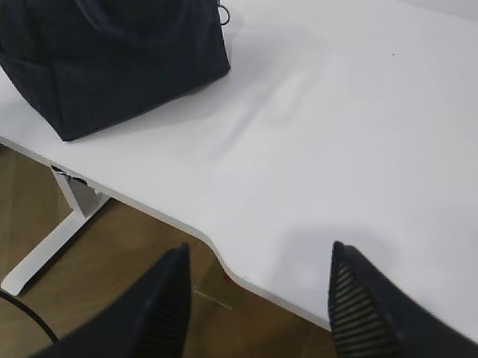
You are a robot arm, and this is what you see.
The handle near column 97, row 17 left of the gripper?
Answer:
yes
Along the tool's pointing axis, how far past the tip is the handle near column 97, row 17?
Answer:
roughly 28.7 centimetres
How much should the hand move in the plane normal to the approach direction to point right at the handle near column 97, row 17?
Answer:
left: 13.2 centimetres / up: 5.8 centimetres
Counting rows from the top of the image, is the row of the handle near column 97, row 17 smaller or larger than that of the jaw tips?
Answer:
smaller
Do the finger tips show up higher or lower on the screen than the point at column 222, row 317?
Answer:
higher
